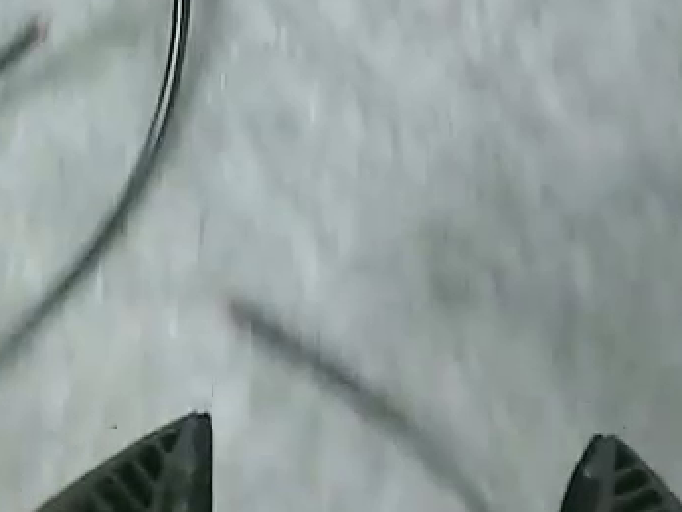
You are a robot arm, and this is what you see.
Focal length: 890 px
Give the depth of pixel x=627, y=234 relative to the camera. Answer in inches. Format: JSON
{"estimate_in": 8.5}
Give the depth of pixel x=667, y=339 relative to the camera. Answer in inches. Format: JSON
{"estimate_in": 8.6}
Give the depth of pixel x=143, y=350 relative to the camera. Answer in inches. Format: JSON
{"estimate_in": 7.7}
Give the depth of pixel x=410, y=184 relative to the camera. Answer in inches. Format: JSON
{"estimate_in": 8.1}
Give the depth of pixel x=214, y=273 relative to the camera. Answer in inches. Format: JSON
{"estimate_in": 7.8}
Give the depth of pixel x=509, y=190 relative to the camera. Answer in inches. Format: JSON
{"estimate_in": 8.3}
